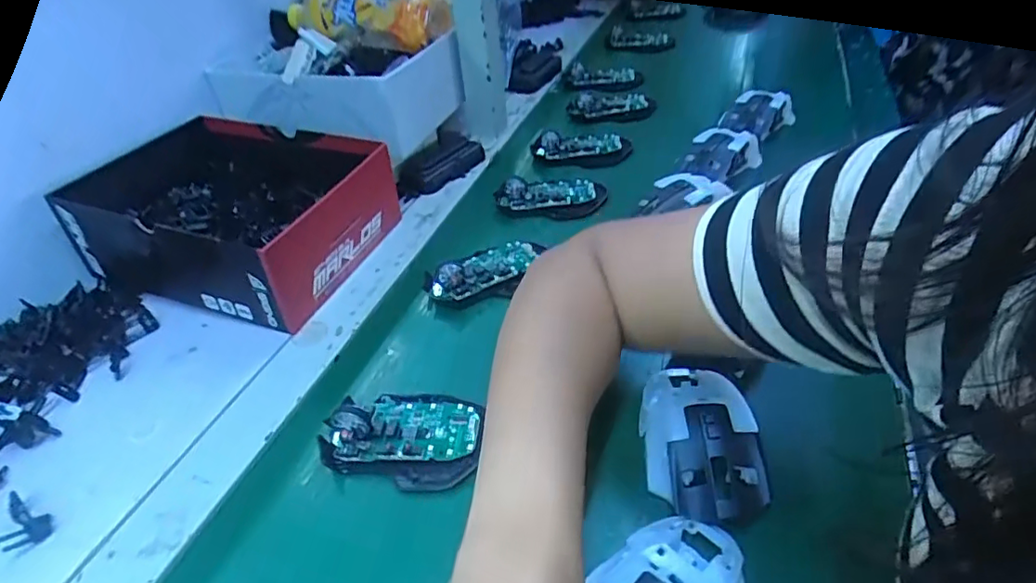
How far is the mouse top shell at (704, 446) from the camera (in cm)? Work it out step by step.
Endpoints: (704, 369), (705, 523)
Real size ≈ 9.4 cm
Size in pixels = √((705 − 704)² + (523 − 369)²) = 154 px
Focal length ≈ 580 px
Distance = focal length × real size ÷ size in pixels = 580 × 9.4 ÷ 154 = 35.4 cm
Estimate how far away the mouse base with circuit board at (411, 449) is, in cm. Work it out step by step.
Endpoints: (318, 443), (480, 443)
Real size ≈ 11.0 cm
Size in pixels = 480 − 318 = 162 px
Distance = focal length × real size ÷ size in pixels = 580 × 11.0 ÷ 162 = 39.4 cm
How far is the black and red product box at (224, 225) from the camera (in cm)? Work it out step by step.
Endpoints: (47, 194), (379, 243)
Real size ≈ 32.8 cm
Size in pixels = √((379 − 47)² + (243 − 194)²) = 336 px
Distance = focal length × real size ÷ size in pixels = 580 × 32.8 ÷ 336 = 56.6 cm
